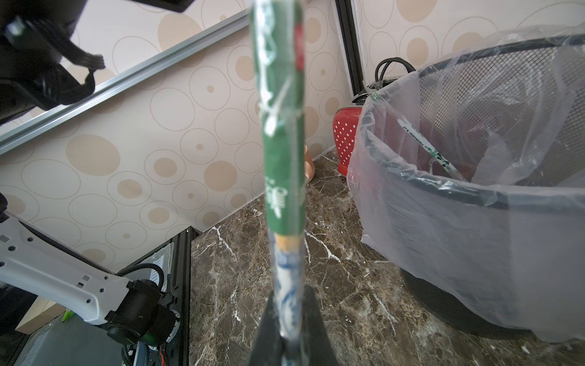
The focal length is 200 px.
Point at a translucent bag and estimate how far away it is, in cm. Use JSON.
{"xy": [488, 235], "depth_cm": 13.3}
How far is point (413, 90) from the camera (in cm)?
26.8
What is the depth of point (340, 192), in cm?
55.2
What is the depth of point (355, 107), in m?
0.44
